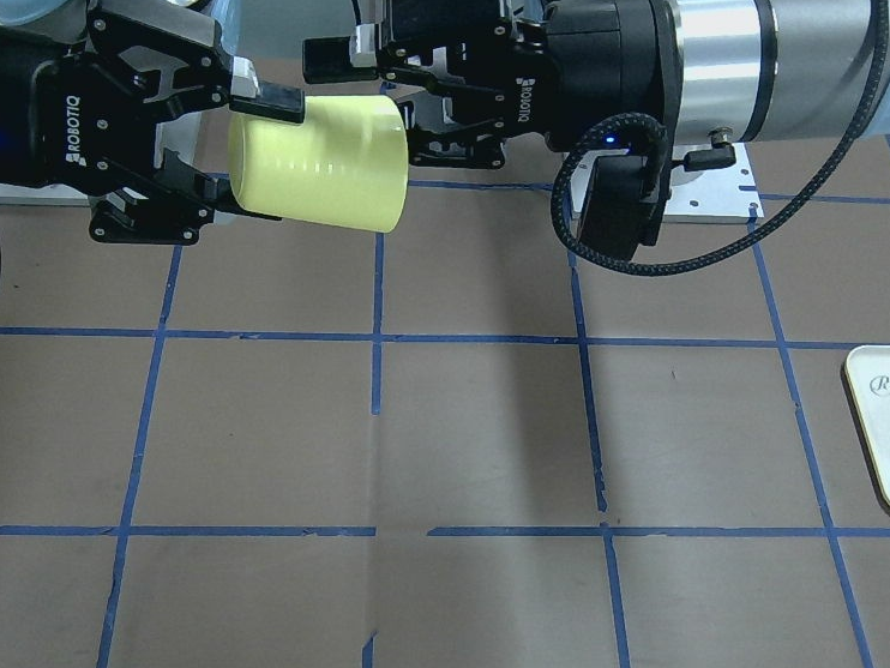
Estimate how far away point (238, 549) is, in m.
0.838
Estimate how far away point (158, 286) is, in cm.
99.3
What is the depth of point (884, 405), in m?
0.951
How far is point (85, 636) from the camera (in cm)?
78.9
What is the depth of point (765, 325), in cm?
100.5
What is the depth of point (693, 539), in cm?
86.6
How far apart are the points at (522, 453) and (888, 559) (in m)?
0.391
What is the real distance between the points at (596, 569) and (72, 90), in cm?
63.3
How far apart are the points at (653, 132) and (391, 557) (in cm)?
51.8
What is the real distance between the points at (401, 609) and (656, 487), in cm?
30.4
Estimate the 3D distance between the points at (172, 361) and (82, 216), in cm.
25.5
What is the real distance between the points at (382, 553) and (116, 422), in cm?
32.4
